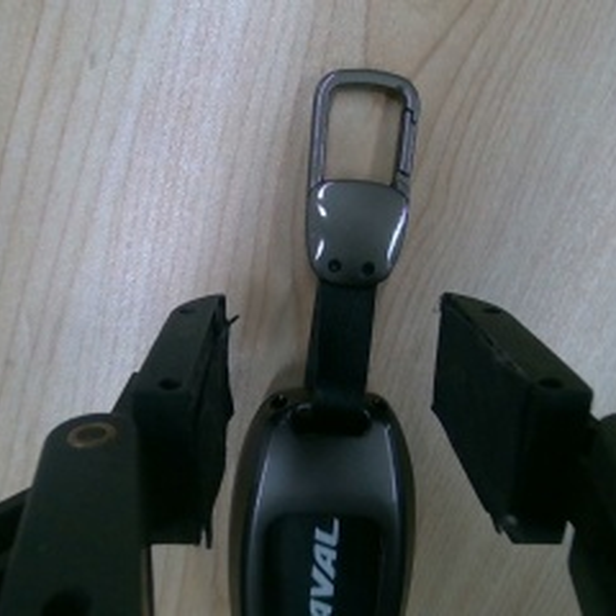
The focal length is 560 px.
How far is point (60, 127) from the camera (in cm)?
11.6
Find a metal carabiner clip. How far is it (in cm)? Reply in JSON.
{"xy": [355, 214], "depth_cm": 11.2}
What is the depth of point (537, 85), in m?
0.114
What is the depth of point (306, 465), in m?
0.117
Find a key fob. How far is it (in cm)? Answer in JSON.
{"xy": [322, 535], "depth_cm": 11.9}
